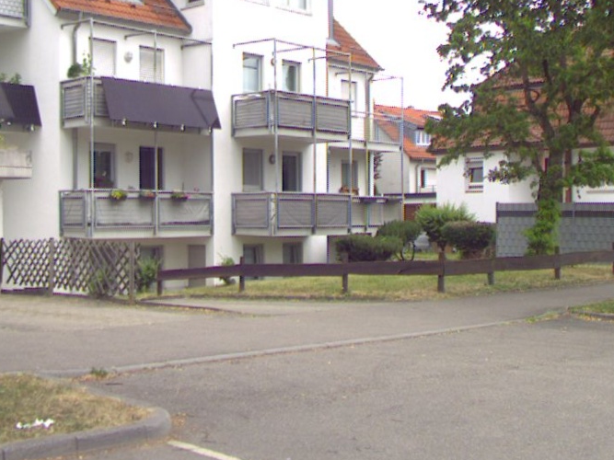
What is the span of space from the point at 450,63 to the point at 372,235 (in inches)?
302

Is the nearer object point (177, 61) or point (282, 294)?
point (282, 294)

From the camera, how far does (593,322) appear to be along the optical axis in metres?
13.5

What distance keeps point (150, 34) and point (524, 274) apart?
12279 mm

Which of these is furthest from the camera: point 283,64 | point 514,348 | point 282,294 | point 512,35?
point 283,64

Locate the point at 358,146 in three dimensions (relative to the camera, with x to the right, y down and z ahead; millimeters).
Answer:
(1714, -2799, 32087)

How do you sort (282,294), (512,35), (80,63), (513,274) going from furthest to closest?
(80,63) → (512,35) → (513,274) → (282,294)

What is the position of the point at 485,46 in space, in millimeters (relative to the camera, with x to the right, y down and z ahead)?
(4185, -4230, 22460)

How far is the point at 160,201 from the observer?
23.8m

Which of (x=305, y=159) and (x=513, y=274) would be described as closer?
(x=513, y=274)

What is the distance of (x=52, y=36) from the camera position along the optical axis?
23.0 meters

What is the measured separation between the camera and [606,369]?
942 centimetres

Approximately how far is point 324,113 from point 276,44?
266cm

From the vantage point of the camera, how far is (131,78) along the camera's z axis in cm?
2276

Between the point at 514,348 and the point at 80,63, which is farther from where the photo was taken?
the point at 80,63

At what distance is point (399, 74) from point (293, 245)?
7694mm

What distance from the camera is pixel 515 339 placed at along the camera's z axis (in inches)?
453

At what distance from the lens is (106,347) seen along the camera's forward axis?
30.1 feet

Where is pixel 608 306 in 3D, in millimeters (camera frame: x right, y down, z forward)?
(4485, 1103, 14599)

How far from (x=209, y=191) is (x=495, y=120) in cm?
773

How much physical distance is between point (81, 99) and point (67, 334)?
44.4 feet

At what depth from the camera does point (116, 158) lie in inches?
956

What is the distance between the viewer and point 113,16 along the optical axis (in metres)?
23.6
